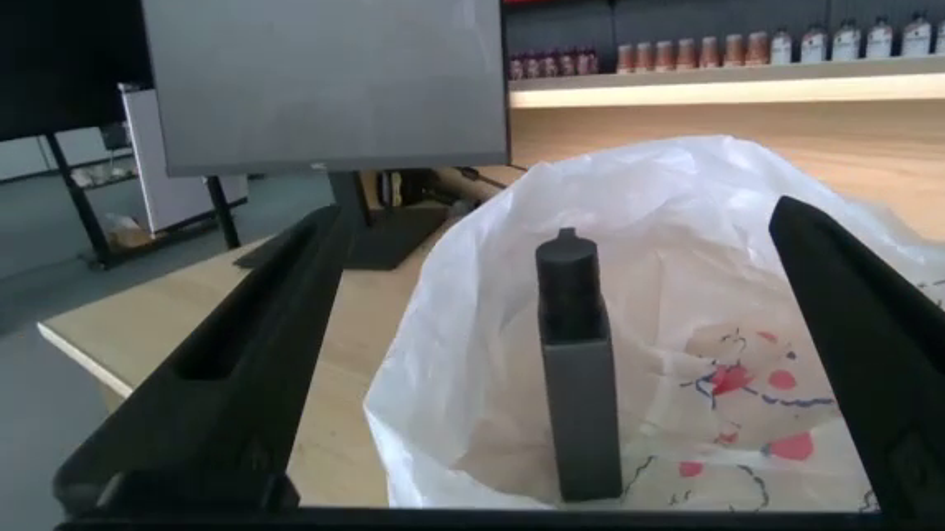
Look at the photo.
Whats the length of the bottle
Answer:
14.6 centimetres
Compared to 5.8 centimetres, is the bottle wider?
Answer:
no
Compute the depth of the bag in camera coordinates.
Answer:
34.0 centimetres
